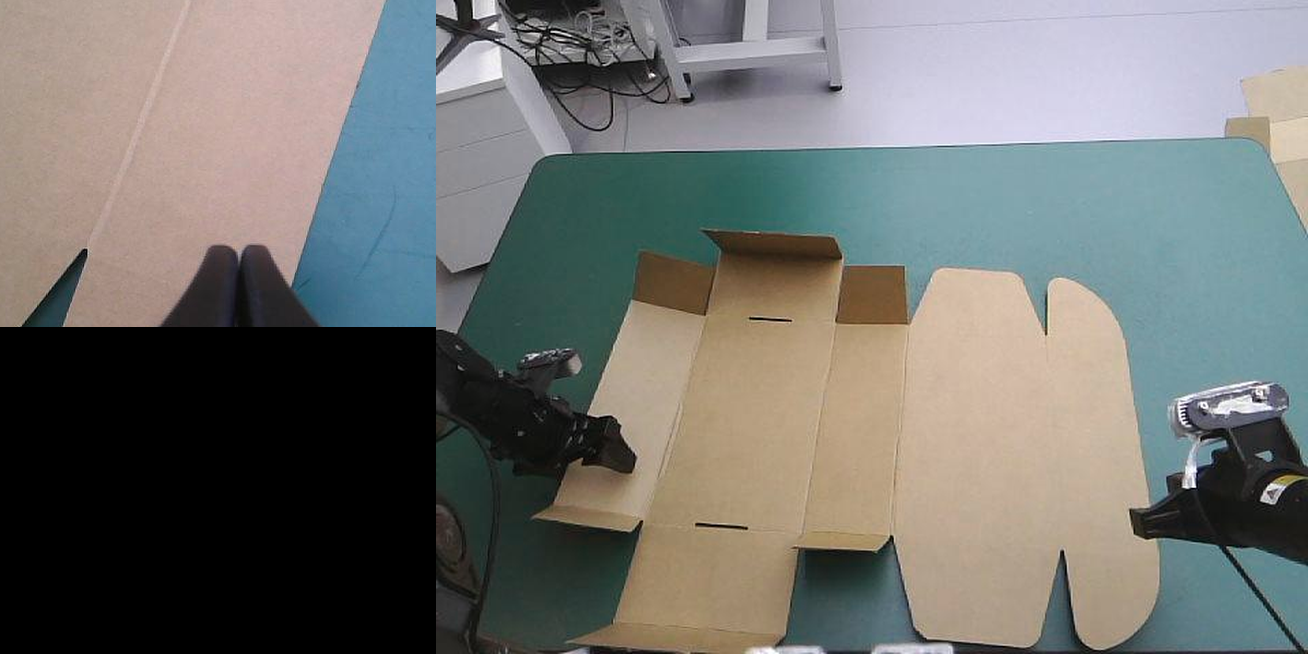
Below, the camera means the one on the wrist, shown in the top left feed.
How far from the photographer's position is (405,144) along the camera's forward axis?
27.2 centimetres

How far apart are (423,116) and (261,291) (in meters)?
0.21

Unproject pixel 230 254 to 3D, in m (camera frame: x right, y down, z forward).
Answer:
(0.003, 0.019, 0.115)

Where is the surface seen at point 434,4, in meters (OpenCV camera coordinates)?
(0.114, -0.084, 0.280)

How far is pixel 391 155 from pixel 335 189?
0.03 m

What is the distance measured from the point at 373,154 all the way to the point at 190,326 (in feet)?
0.68

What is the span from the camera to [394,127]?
273 mm

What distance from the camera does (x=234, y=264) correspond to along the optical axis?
109 mm

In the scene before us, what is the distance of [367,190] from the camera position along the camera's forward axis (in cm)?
27.0

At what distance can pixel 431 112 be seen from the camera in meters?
0.27

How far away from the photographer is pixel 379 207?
26.8 centimetres

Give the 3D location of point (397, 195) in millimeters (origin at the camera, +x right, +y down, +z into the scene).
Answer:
(89, 16, 269)

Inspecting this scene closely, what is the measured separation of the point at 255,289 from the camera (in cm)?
9.8

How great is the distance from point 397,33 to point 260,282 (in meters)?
0.22

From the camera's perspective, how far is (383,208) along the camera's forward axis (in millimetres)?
268

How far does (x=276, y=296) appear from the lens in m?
0.10
